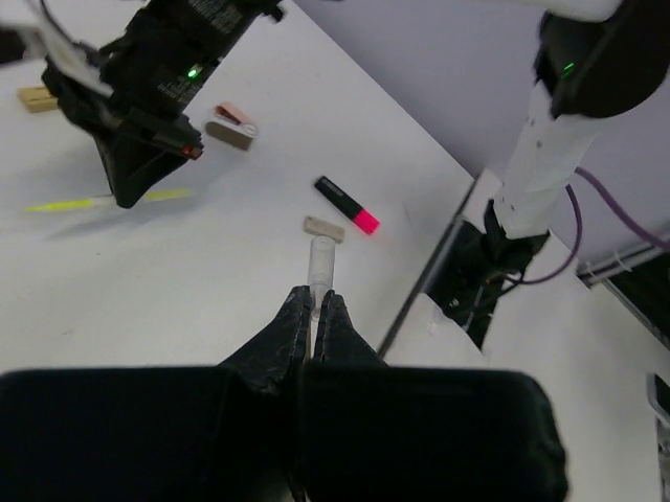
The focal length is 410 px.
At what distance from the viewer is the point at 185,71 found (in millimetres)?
283

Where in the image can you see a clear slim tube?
(319, 259)

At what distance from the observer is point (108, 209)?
40.2 cm

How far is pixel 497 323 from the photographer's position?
2.078 feet

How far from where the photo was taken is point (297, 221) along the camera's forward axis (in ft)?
1.704

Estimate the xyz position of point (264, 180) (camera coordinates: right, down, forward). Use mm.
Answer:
(-90, -94, 523)

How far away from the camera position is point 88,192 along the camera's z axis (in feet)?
1.311

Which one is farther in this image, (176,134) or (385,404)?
(176,134)

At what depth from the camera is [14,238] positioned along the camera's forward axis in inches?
13.70

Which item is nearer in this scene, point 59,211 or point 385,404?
point 385,404

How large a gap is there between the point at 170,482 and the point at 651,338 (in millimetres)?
1102

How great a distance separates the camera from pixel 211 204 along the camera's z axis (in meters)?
0.466

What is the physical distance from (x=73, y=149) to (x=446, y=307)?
484 millimetres

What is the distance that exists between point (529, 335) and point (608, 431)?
0.195 meters

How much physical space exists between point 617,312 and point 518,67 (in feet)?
1.774

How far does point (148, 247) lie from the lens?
0.405 metres

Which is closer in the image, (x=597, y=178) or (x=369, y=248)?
(x=369, y=248)

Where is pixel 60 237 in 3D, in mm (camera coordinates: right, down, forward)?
(-248, -15, 367)
